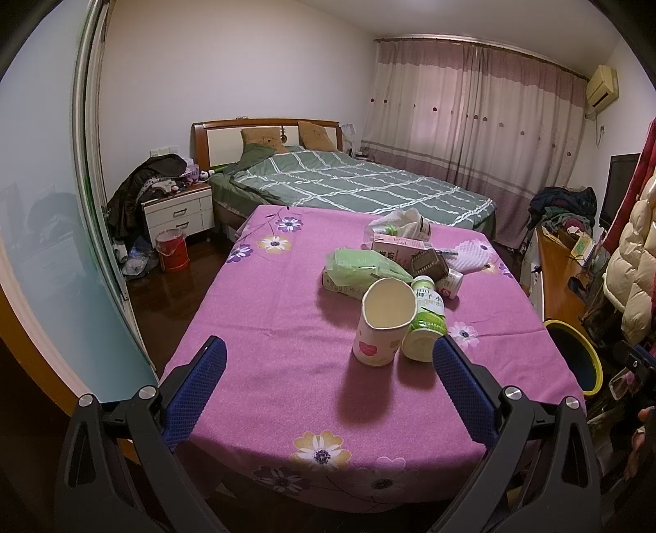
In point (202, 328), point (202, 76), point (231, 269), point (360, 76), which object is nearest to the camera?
point (202, 328)

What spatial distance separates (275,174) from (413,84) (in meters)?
2.462

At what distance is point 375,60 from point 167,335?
13.903 feet

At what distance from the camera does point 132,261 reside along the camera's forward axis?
1488 mm

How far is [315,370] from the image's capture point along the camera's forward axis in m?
0.271

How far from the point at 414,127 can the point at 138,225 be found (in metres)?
3.347

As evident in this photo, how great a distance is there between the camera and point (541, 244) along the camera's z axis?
4.117 feet

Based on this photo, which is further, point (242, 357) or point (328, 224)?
point (328, 224)

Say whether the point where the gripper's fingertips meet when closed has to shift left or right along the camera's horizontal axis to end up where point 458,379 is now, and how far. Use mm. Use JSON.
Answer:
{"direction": "right", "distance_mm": 53}

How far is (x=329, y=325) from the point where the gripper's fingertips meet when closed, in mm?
208

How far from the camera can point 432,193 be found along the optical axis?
1795 mm

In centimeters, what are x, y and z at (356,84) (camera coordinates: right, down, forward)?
(42.9, -259.6, 282.8)

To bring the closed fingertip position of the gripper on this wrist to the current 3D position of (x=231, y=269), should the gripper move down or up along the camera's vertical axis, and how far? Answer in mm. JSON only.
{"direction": "up", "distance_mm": 35}

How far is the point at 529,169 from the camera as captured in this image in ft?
6.678

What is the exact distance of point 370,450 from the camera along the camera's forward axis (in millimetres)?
192

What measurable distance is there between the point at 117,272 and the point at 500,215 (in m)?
3.712

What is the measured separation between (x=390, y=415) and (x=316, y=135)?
114.53 inches

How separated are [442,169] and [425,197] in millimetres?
1632

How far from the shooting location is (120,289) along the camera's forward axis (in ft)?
4.073

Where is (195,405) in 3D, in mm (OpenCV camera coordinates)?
(-48, 51, 75)

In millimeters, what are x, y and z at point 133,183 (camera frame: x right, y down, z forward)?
(-1418, -642, 1387)

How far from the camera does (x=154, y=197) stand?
59.12 inches

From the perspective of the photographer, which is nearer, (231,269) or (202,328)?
(202,328)

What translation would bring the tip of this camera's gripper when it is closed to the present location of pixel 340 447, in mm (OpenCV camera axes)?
(14, 132, 64)

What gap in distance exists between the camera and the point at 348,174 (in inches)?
80.93

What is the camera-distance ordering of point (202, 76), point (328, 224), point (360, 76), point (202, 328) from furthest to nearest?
point (360, 76) > point (202, 76) > point (328, 224) > point (202, 328)

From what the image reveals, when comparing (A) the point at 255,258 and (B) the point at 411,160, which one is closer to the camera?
(A) the point at 255,258
